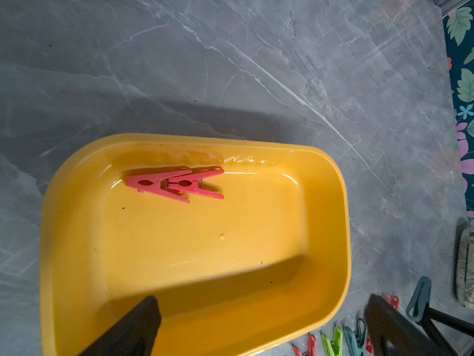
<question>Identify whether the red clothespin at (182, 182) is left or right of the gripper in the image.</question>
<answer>Left, as far as I can tell.</answer>
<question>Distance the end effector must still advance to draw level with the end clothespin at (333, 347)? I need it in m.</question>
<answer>0.103 m from the fingertips.</answer>
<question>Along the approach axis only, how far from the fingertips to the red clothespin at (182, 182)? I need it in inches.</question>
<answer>Around 4.9 in to go.</answer>
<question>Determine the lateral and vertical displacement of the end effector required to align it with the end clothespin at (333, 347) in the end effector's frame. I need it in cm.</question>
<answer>It's 8.9 cm to the right and 22.4 cm down.</answer>
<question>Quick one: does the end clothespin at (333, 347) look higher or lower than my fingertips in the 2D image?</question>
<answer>The end clothespin at (333, 347) is lower in the 2D image.</answer>
